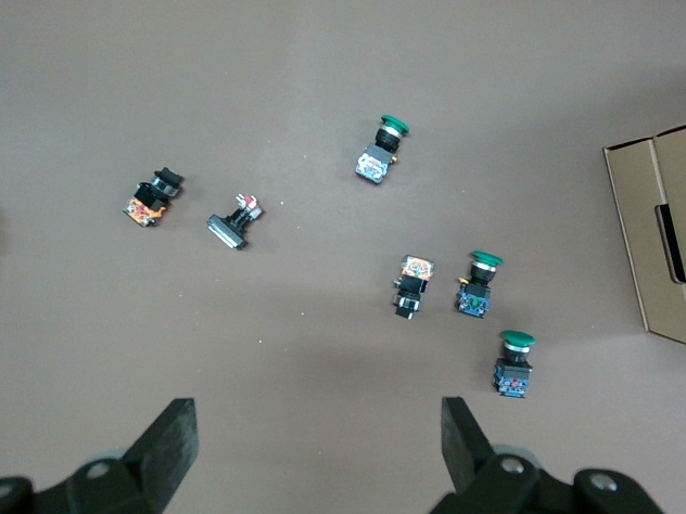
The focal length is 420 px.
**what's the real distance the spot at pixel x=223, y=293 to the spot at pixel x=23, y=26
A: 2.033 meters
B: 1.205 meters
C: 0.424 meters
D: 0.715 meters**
C

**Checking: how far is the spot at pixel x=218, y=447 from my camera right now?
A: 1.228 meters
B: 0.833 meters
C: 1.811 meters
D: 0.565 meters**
D

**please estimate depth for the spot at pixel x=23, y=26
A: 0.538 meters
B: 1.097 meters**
A

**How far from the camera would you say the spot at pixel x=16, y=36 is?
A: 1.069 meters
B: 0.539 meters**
B

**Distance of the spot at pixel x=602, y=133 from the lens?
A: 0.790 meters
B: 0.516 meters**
B

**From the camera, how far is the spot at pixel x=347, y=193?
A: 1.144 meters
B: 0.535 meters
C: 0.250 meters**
B

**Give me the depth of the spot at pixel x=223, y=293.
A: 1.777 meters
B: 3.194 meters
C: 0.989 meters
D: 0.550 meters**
D

